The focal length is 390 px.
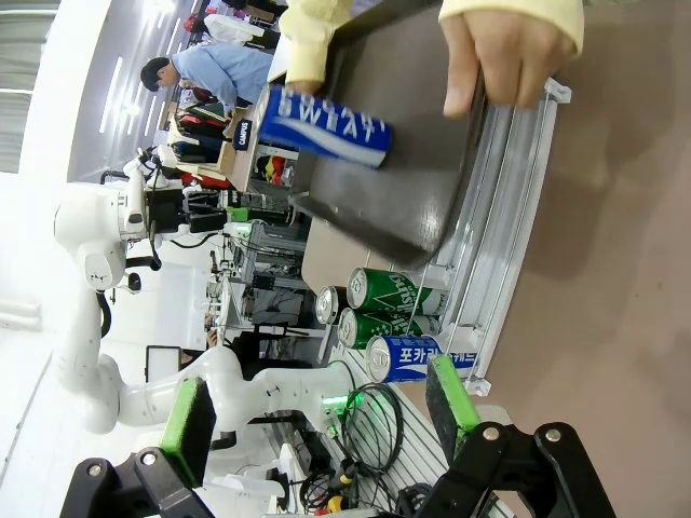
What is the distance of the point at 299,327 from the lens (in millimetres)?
3426

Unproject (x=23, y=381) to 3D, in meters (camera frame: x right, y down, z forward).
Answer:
(-3.185, 1.117, 2.780)

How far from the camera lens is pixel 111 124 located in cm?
458.4

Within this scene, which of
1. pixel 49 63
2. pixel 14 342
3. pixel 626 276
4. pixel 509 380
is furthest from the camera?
pixel 14 342

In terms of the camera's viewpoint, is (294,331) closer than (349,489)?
No

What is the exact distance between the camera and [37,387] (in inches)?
109.79

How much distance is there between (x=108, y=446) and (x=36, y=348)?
178.8 centimetres

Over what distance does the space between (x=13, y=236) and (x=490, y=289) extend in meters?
4.802

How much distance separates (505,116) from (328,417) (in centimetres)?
86.6

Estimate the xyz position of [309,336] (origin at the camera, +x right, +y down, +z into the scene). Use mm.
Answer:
(-316, 581, 3299)

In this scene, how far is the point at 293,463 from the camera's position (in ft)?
3.983

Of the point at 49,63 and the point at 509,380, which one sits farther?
the point at 49,63

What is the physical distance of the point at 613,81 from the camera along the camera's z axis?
1.038 ft

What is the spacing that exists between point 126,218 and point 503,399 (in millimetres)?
601

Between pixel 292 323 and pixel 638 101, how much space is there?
3.559 metres

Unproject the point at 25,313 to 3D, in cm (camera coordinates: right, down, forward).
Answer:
(-381.6, 53.9, 350.2)

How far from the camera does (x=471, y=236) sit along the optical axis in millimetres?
501

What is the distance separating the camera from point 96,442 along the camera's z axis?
2535mm

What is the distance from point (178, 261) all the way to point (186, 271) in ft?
0.982

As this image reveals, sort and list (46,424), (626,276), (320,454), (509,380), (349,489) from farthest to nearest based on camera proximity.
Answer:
(46,424), (320,454), (349,489), (509,380), (626,276)

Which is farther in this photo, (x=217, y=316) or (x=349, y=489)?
(x=217, y=316)

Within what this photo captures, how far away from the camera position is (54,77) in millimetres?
2947

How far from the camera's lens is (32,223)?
3.305m
